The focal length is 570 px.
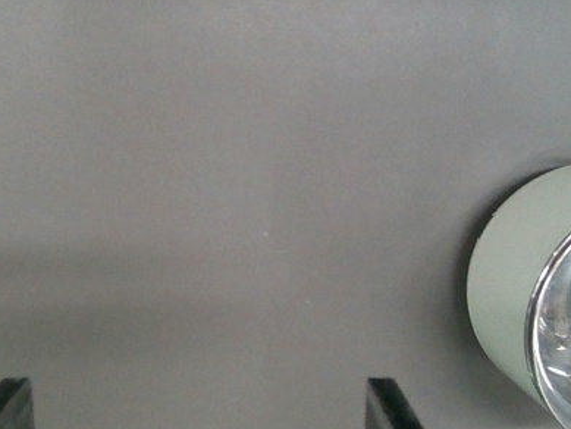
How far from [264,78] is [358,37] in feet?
0.325

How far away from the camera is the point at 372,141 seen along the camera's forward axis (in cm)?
57.6

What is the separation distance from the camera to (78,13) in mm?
508

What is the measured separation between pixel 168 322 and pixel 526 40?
0.456m

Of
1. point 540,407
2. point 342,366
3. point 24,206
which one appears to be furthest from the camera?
point 540,407

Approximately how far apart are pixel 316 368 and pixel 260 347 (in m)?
0.065

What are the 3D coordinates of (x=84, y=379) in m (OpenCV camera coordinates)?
(-0.210, 0.173, 0.578)

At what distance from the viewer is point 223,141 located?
1.814 ft

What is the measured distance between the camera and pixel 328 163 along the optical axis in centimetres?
57.3

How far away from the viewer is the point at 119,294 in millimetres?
566

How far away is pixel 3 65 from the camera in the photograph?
50.6 cm

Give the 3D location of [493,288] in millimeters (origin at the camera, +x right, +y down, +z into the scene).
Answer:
(195, 70, 560)

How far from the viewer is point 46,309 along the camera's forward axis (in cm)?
55.8

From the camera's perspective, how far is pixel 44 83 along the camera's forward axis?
20.29 inches

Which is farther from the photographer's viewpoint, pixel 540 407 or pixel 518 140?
pixel 540 407

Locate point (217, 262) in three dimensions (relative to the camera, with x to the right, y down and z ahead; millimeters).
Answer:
(-69, 48, 575)

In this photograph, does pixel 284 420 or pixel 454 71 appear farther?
pixel 284 420

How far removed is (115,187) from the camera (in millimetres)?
545

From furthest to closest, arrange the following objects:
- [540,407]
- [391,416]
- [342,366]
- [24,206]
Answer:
[540,407] > [342,366] > [24,206] > [391,416]

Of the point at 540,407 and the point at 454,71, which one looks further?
the point at 540,407

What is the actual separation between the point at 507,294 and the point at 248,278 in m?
0.242

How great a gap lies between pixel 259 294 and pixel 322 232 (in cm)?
9.0

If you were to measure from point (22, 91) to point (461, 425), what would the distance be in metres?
0.580
